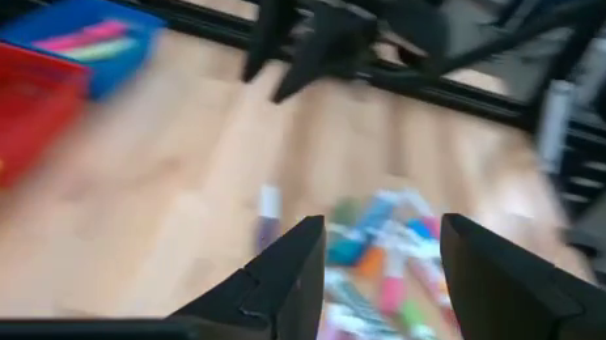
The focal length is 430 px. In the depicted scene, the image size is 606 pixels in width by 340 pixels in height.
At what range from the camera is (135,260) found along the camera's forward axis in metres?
0.386

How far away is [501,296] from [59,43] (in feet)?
1.947

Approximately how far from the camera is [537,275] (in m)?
0.069

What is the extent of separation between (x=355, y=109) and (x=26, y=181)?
0.417m

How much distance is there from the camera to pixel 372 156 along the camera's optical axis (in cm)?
56.8

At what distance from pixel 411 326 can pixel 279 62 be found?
473mm

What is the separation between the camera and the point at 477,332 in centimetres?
8.2

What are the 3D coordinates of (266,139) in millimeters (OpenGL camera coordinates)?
(-45, 39, -548)

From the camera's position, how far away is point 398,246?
1.486 ft

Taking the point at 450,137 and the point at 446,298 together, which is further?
the point at 450,137

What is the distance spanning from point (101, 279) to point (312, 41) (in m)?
0.261

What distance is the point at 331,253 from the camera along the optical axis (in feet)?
1.397

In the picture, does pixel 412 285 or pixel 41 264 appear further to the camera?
pixel 412 285

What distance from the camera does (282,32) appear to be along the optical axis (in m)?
0.304

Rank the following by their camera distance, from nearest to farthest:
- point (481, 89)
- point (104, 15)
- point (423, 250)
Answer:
point (423, 250) → point (104, 15) → point (481, 89)

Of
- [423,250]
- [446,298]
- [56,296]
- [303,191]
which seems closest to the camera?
[56,296]

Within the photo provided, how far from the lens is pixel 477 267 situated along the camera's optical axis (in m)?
0.081

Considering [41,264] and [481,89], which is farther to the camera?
[481,89]

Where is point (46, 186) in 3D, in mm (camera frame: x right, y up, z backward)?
(-239, -15, -424)

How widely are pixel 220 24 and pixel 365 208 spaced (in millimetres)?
423

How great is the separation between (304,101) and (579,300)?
22.97 inches

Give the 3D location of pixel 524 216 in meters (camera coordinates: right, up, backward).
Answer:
(0.300, -0.063, -0.546)

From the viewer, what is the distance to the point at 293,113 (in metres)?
0.603
